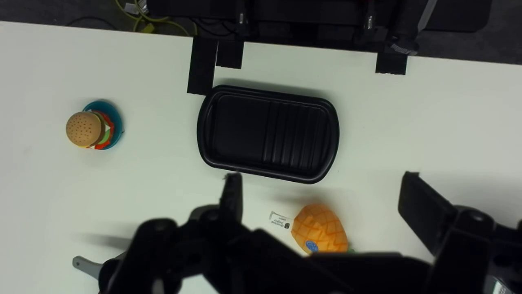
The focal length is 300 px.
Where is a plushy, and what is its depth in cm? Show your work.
Position in the image: (319, 228)
Endpoints: (291, 229), (343, 227)
Size in pixels = √((343 − 291)² + (229 − 227)²) = 52 px
True size ≈ 8.6 cm
Depth = focal length × true size / size in pixels = 300 × 8.6 / 52 = 49.6 cm
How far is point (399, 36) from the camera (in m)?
0.491
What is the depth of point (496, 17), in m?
1.203
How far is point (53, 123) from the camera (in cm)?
64.7
